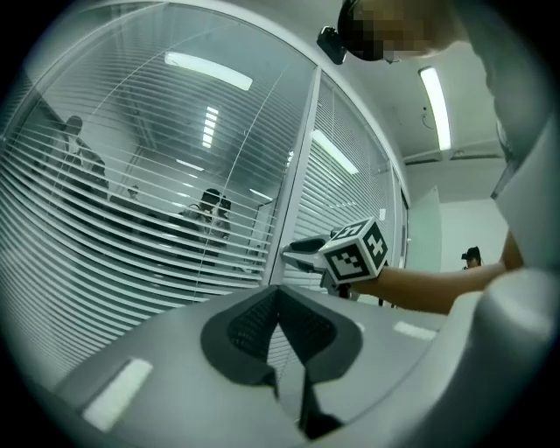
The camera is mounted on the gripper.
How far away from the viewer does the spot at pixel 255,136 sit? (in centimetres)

32.3

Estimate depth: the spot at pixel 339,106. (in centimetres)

64.3

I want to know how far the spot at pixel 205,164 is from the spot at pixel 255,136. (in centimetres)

16.1

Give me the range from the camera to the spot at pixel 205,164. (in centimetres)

25.5

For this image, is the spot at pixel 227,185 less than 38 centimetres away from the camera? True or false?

True.

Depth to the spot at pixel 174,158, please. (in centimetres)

21.6

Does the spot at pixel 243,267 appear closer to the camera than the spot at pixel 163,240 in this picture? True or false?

False.

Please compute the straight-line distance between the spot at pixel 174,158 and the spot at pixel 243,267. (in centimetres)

28.2

